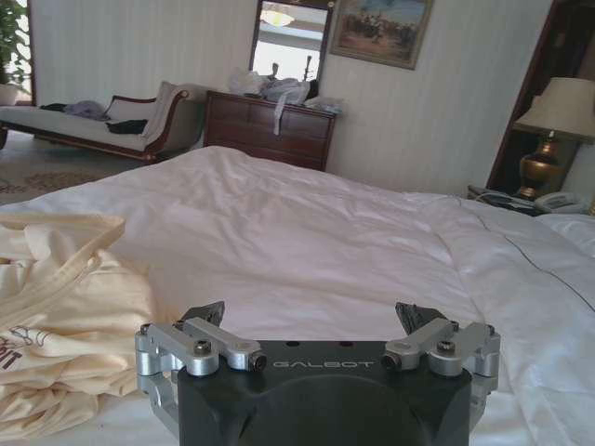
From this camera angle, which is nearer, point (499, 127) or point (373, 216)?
point (373, 216)

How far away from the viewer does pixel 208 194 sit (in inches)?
44.00

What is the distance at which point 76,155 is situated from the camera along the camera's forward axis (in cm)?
372.6

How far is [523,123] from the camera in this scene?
2.233 metres

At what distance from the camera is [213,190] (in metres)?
1.165

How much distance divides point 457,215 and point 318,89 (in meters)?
2.659

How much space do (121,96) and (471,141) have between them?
364.7cm

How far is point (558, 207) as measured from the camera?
1.968 m

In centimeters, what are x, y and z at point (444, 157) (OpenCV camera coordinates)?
(150.0, -67.1, 358.9)

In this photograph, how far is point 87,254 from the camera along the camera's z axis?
47.5 cm

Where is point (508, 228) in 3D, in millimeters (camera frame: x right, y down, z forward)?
(738, 10, 1242)

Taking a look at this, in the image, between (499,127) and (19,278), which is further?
(499,127)

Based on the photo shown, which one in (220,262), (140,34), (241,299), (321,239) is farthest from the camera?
(140,34)

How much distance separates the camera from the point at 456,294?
2.515 ft

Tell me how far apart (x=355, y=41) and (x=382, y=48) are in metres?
0.261

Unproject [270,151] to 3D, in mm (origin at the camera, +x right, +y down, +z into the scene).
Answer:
(-211, -670, 3332)

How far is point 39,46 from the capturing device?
12.678 feet

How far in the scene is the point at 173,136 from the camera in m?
3.260

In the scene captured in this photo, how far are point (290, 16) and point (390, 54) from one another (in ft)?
3.263

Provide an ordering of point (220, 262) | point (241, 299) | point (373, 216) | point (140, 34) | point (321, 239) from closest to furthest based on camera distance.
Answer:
point (241, 299) < point (220, 262) < point (321, 239) < point (373, 216) < point (140, 34)

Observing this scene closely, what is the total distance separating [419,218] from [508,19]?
9.595 ft

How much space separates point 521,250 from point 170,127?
2.909m

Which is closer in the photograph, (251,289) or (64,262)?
(64,262)
